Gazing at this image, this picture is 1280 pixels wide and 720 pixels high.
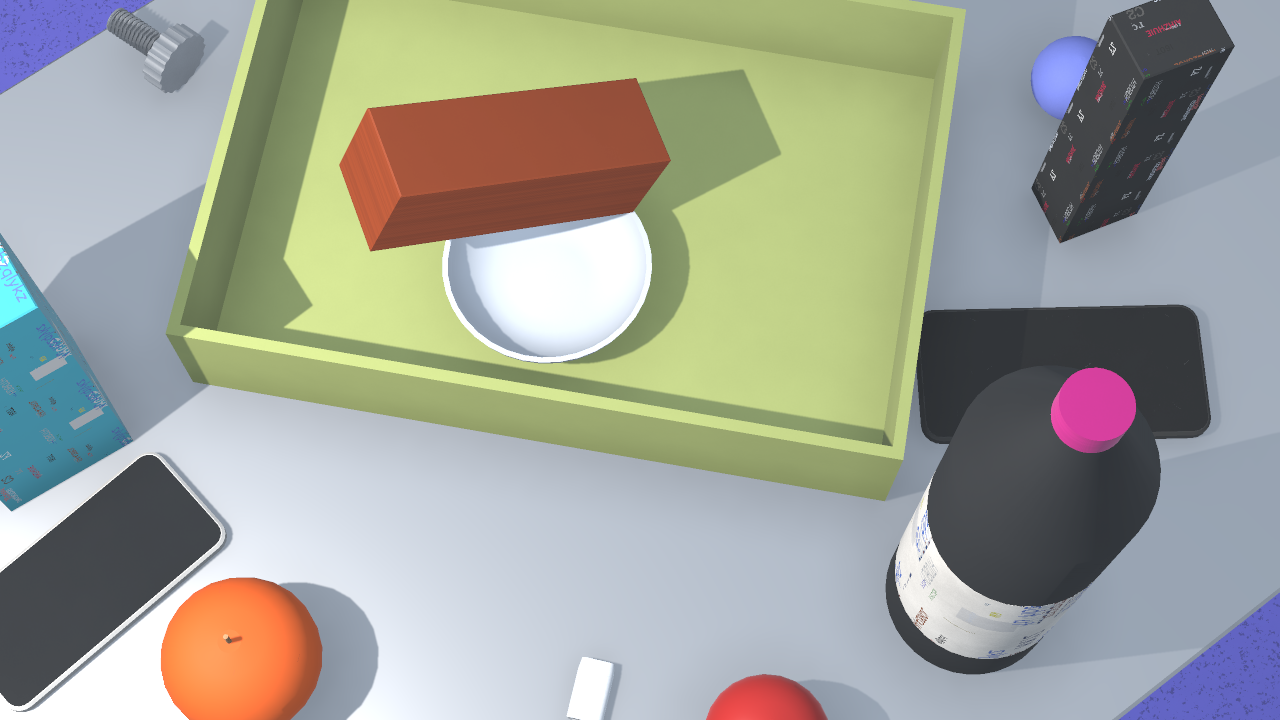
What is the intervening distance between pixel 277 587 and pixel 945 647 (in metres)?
0.336

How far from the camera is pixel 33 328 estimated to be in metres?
0.952

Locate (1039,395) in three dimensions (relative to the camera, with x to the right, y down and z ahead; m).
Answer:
(0.162, 0.014, 0.850)

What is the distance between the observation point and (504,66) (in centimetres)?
120.2

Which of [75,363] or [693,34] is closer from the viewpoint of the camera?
[75,363]

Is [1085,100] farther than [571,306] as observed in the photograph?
No

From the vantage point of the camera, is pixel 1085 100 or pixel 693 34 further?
pixel 693 34

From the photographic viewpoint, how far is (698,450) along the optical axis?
3.588 ft

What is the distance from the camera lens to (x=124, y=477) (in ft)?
3.643

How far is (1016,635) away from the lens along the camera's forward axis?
3.282 ft

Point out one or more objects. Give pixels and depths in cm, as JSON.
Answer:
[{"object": "bolt", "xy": [160, 49], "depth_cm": 116.4}, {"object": "bottle", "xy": [1022, 515], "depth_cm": 85.8}]

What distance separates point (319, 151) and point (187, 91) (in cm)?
8.7

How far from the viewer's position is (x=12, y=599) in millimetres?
1087

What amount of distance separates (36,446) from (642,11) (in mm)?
412

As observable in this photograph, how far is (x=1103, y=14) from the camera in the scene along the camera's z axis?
1.221 metres

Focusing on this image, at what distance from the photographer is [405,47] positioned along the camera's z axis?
1.205 metres

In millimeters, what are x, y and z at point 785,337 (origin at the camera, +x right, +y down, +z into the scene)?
(80, -12, 1148)

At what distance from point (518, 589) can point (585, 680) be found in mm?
62
